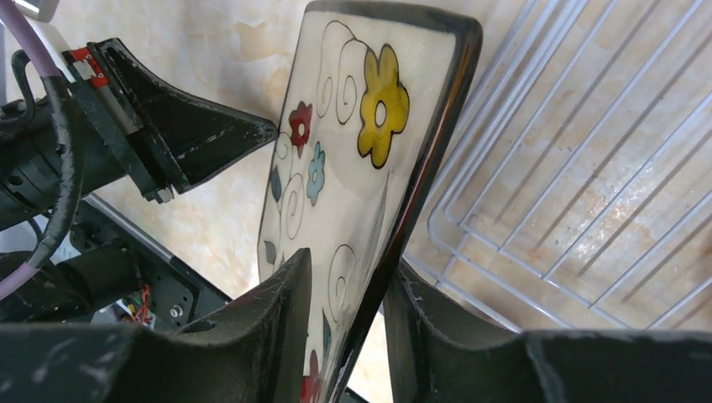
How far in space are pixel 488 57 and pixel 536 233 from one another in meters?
0.12

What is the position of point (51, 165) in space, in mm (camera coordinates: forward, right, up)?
(206, -175, 22)

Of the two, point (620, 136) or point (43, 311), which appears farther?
point (43, 311)

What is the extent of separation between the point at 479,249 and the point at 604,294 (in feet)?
0.26

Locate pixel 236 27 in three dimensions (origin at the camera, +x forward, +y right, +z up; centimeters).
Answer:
(28.4, -9.4, 13.9)

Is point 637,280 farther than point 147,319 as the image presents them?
No

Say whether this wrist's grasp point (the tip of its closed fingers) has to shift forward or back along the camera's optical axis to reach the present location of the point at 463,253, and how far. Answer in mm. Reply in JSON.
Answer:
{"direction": "forward", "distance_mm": 112}

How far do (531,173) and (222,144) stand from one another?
0.692 ft

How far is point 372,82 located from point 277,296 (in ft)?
0.29

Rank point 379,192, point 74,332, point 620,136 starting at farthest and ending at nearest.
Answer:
point 620,136, point 379,192, point 74,332

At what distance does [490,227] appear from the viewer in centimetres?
24.8

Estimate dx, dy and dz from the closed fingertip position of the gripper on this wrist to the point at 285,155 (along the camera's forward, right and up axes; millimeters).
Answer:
(100, -44, 54)

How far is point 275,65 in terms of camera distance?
0.28 m

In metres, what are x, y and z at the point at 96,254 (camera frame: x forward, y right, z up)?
(0.383, -0.276, -0.054)

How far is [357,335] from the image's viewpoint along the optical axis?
0.418 feet

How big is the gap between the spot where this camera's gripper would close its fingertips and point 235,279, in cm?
25.3

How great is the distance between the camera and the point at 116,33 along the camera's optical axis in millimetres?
337

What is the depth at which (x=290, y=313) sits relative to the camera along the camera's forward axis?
8.5cm

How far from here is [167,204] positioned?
1.231 feet

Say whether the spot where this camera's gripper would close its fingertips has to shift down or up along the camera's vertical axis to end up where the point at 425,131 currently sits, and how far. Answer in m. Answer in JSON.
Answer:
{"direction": "up", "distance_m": 0.041}

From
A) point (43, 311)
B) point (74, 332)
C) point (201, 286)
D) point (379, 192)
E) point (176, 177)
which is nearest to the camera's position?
point (74, 332)

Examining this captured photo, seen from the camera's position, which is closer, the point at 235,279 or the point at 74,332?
the point at 74,332

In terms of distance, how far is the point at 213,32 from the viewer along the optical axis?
11.56 inches

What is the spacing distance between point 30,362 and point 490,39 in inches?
9.54

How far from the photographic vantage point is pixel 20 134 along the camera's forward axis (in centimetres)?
20.1

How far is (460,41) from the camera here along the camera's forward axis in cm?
9.5

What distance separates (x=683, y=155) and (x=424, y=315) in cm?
20.5
